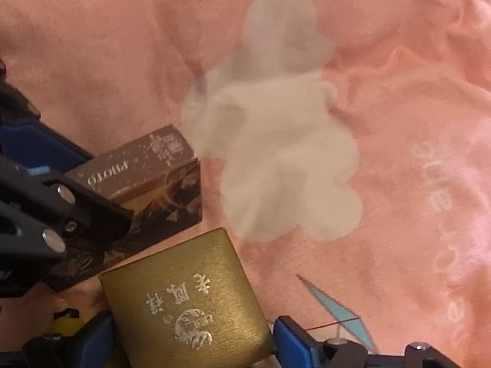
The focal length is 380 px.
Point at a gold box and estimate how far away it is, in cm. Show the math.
Position in the image: (184, 307)
Endpoints: (120, 342), (251, 290)
Span in the image = √((251 - 120)² + (342 - 290)²) = 141 px
Physical span ≈ 5.2 cm
Distance from the camera = focal length × physical span / span in the image = 380 × 5.2 / 141 = 14.0 cm
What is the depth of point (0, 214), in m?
0.074
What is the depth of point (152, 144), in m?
0.157
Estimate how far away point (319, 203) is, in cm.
19.9
